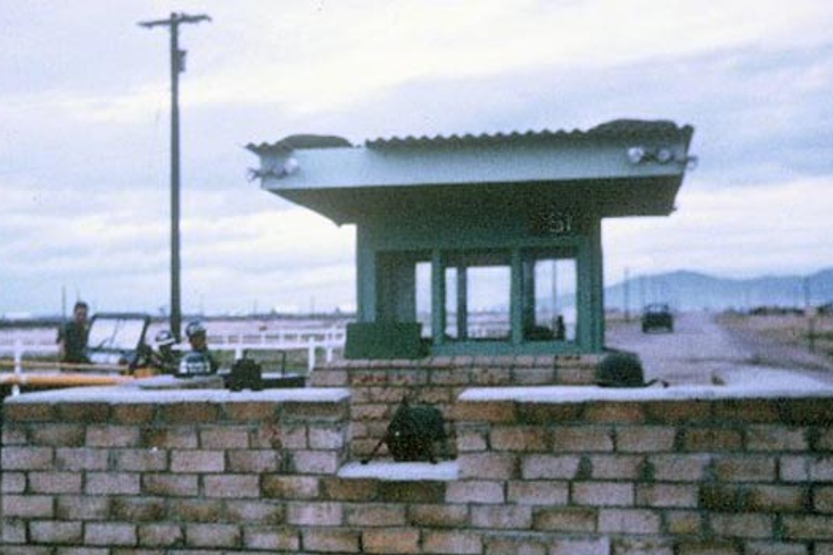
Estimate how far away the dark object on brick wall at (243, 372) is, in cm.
727.3
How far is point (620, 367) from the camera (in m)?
6.46
